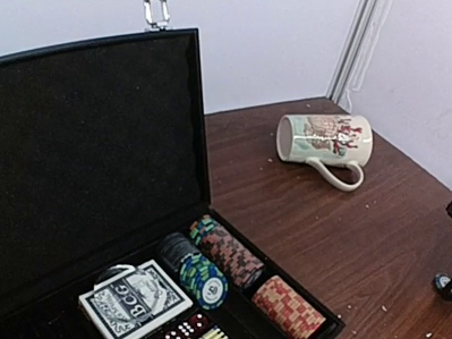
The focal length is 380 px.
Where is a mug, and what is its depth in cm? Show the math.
Position in the image: (320, 141)
Endpoints: (278, 153), (371, 153)
Size in the image = 371 - 278 = 93 px
Real size: about 15.3 cm
Distance from the camera = focal length * real size / size in the image = 380 * 15.3 / 93 = 62.5 cm
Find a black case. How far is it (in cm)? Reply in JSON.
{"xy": [53, 160], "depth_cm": 30.1}
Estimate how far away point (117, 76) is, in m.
0.321
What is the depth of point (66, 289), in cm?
32.3
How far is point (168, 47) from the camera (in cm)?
35.0
